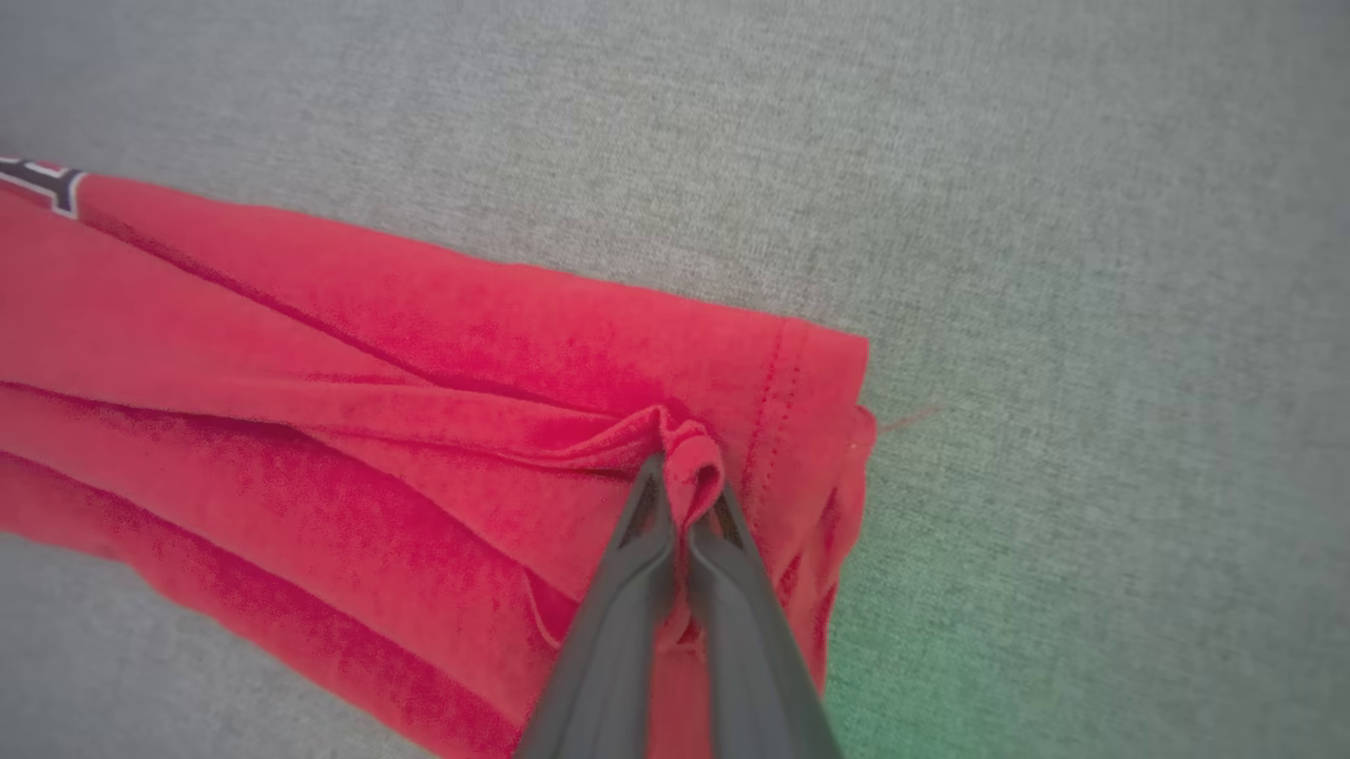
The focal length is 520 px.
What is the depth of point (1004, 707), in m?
0.104
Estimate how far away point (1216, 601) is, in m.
0.103
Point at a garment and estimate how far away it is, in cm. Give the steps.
Position in the image: (334, 414)
Endpoints: (353, 702), (449, 251)
Size in pixels = √((449 - 353)² + (702 - 251)²) = 461 px
Real size ≈ 10.3 cm
Distance = focal length × real size / size in pixels = 520 × 10.3 / 461 = 11.6 cm
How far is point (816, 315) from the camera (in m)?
0.125
